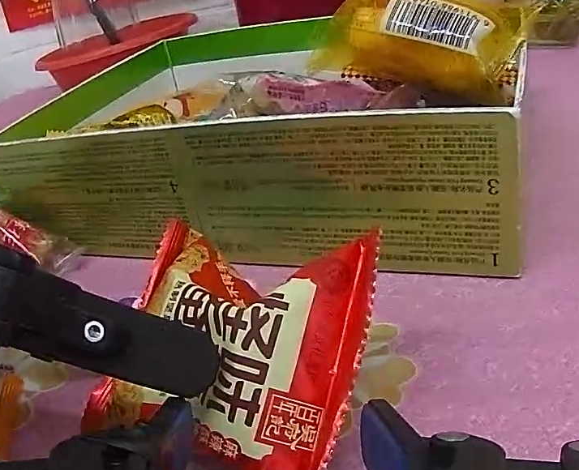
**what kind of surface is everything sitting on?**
it's all on a pinkish-purple surface with some pale flower patterns.

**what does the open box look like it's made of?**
it looks like it's made of printed cardboard.

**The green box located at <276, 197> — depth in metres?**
0.244

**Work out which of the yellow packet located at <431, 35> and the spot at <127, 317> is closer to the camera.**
spot at <127, 317>

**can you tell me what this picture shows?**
a dark gripper is reaching toward a red and cream snack packet with chinese writing, in front of an open box holding more wrapped packets.

